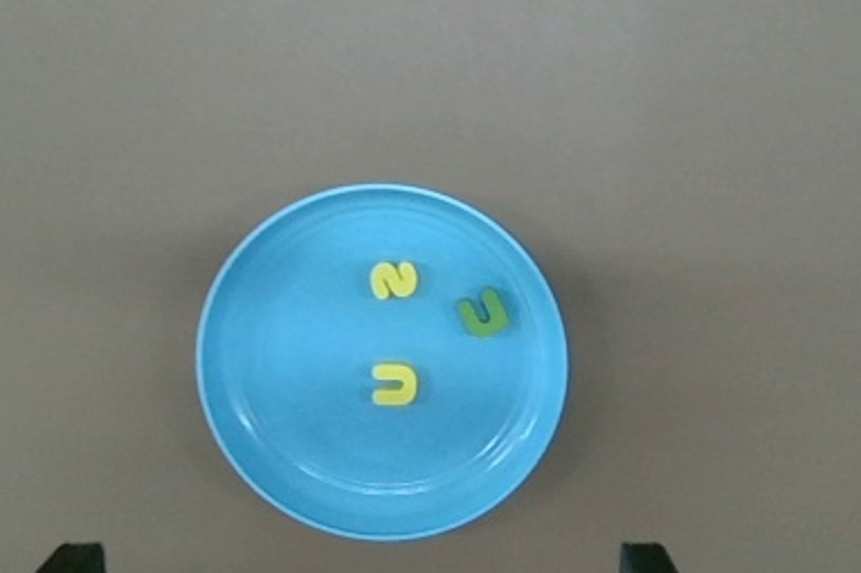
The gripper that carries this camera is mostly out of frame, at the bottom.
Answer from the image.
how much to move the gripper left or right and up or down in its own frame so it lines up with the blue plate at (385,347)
Left 0.010 m; down 0.029 m.
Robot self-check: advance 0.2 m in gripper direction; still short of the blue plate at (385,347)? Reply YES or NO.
YES.
